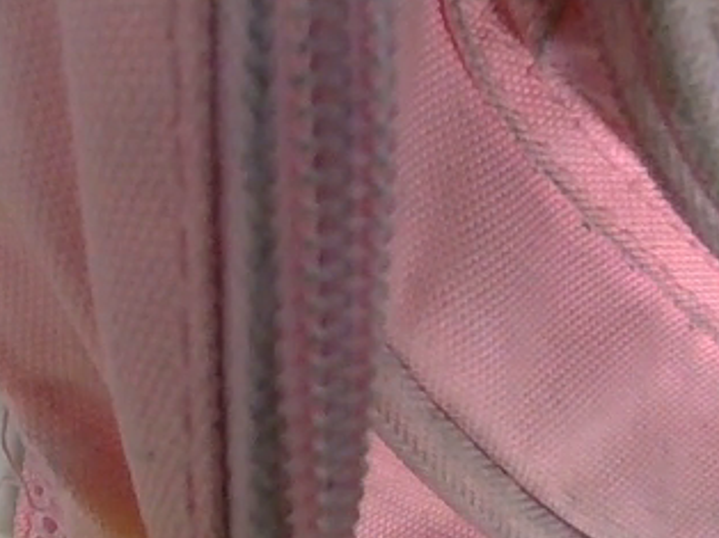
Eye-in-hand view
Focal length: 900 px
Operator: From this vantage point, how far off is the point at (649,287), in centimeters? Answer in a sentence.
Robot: The point at (649,287) lies at roughly 12.3 centimetres from the camera.
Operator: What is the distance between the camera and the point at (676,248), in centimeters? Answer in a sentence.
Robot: The estimated depth of the point at (676,248) from the camera is 12.3 centimetres.
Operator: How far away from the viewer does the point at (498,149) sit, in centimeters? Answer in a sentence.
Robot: From where the picture was taken, the point at (498,149) is about 11.1 centimetres away.
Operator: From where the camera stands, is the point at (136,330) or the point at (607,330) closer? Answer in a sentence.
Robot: Checking the point at (136,330) against the point at (607,330), the one with less depth is the point at (136,330).
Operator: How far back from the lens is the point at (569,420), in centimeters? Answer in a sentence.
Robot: In this image, the depth of the point at (569,420) is roughly 11.5 centimetres.
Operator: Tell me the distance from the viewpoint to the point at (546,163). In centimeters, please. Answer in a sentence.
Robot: The camera sees the point at (546,163) at a depth of 11.3 centimetres.
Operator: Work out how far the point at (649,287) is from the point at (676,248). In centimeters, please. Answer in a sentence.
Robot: From the point at (649,287) to the point at (676,248) it is 0.6 centimetres.
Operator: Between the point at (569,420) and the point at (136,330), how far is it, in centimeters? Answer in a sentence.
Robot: A straight line from the point at (136,330) to the point at (569,420) would be 6.8 centimetres long.
